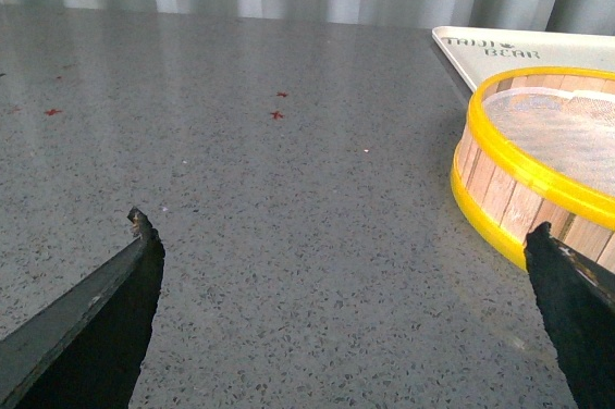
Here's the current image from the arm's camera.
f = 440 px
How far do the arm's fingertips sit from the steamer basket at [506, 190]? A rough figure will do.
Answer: 0.19 m
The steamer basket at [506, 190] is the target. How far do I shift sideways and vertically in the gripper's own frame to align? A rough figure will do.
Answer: 0.11 m to the right / 0.08 m down
